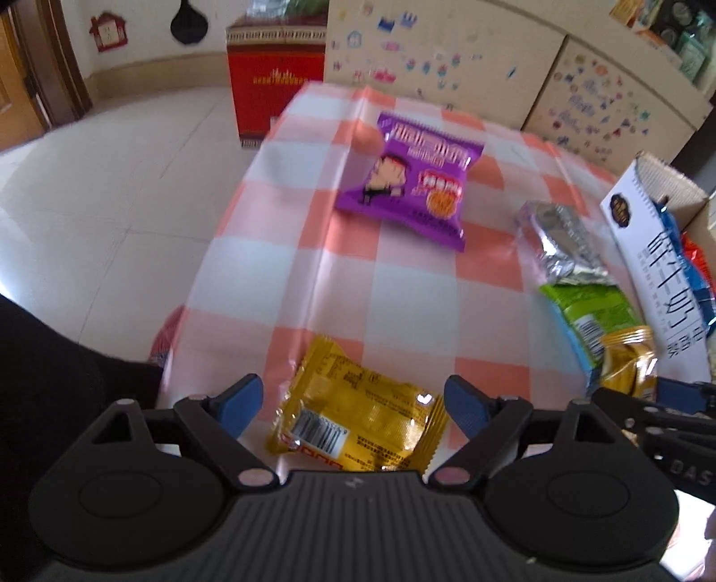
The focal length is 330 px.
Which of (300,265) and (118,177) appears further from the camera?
(118,177)

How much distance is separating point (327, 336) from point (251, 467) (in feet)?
0.417

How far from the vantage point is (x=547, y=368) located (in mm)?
194

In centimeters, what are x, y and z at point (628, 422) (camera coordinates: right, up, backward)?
(13.2, -5.9, -11.2)

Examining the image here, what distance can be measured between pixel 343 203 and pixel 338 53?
0.246 metres

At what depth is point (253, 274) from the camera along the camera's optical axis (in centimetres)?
20.4

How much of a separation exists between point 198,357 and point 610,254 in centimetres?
36.1

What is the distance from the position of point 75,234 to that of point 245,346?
67.5cm

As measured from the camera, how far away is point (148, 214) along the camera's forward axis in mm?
567

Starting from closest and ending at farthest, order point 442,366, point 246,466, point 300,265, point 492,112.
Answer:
point 246,466, point 442,366, point 300,265, point 492,112

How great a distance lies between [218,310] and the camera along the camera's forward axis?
19.1 cm

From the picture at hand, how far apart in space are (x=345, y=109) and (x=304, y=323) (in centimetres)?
24.8

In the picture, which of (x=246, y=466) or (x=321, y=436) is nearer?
(x=246, y=466)

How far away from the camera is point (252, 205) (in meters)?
0.230

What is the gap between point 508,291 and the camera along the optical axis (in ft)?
0.718

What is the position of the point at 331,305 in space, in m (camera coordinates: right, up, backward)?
(-0.013, -0.003, -0.199)

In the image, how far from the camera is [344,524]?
4.8 cm

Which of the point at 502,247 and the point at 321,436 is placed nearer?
the point at 321,436

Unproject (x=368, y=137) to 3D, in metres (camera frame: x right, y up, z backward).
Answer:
(0.013, 0.151, -0.285)

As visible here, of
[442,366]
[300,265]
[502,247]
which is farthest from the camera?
[502,247]

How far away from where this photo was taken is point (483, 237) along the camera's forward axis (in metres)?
0.239

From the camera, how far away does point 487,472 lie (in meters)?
0.062

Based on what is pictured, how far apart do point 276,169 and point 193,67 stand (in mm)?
884
